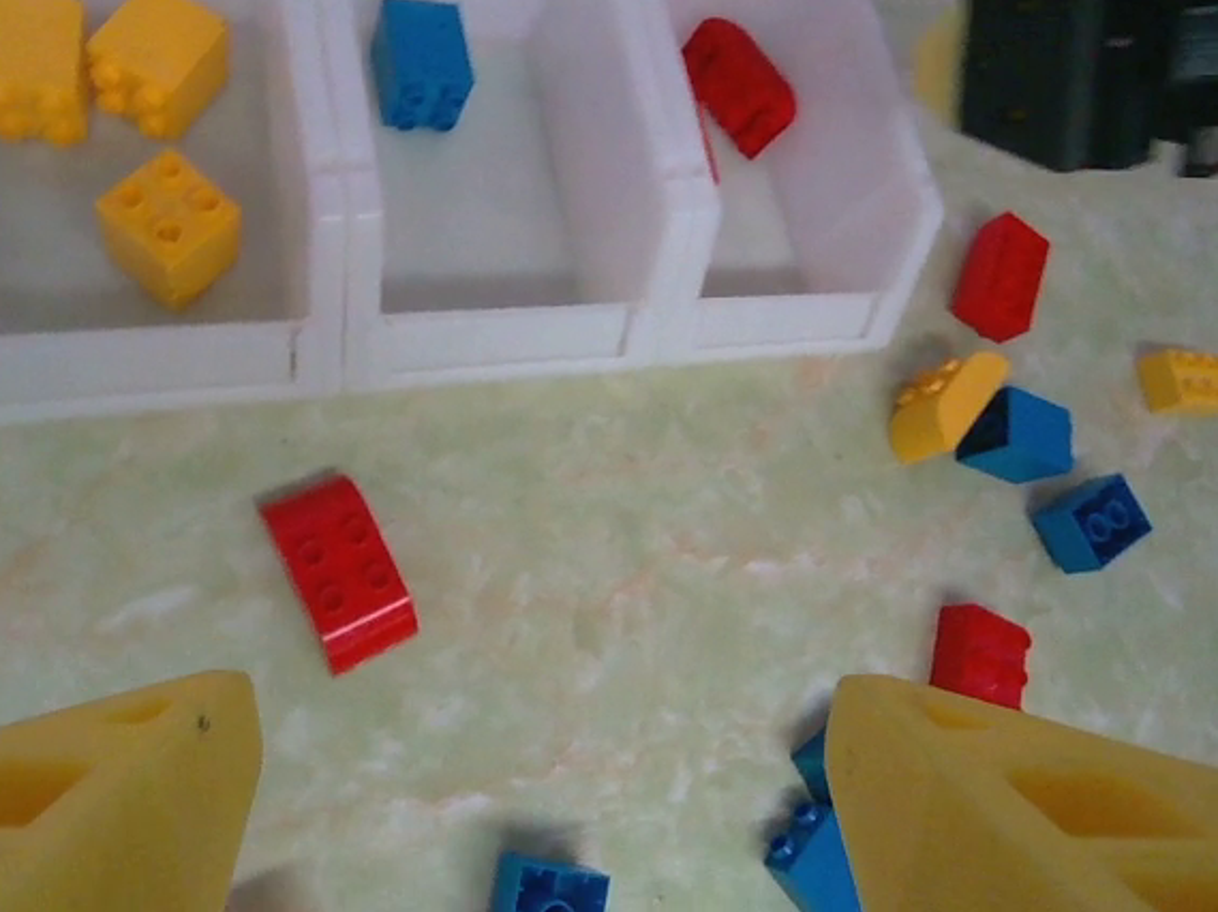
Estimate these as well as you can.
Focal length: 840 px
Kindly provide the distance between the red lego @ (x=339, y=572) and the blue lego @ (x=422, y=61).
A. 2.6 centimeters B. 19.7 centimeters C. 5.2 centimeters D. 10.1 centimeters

B

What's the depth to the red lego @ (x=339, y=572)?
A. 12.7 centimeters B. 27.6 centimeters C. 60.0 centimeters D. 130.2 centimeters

B

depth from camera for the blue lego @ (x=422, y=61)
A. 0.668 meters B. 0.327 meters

B

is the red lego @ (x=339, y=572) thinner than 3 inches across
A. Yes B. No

A

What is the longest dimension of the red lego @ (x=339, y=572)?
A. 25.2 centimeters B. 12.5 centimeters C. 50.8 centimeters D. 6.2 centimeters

D

